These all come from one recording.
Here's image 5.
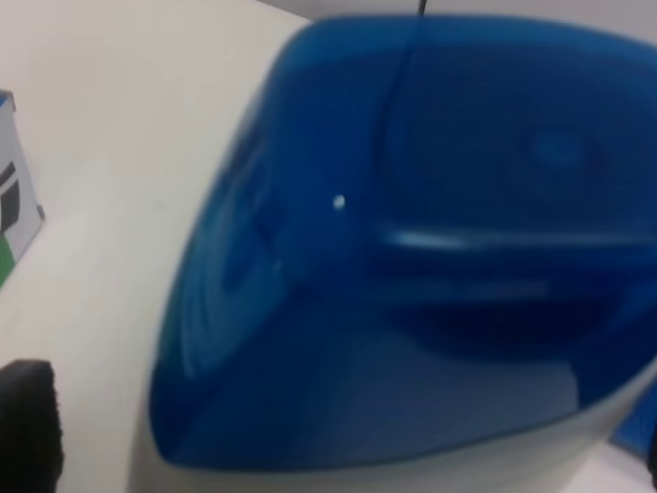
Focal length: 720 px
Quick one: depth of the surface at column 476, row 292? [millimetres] 222
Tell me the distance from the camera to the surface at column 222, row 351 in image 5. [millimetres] 235
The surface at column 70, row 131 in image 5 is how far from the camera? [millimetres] 304
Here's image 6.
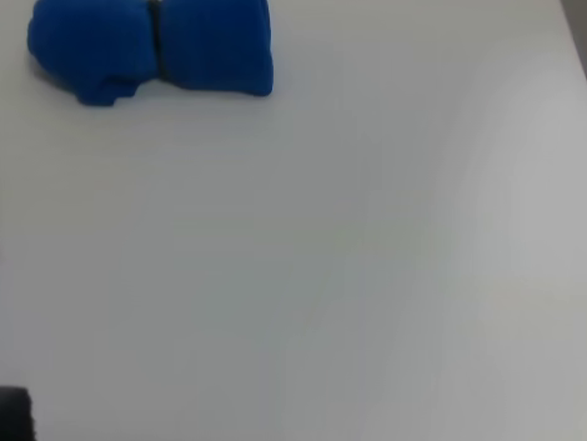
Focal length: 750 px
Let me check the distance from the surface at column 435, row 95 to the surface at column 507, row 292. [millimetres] 166
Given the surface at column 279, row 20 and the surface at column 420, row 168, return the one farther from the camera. surface at column 279, row 20
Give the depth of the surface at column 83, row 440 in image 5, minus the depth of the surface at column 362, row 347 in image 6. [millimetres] -191
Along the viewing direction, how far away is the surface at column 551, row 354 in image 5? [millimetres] 222
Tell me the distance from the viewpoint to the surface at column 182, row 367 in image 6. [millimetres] 399
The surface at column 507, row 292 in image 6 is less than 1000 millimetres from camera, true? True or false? true
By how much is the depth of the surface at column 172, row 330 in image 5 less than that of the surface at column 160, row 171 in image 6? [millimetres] 243
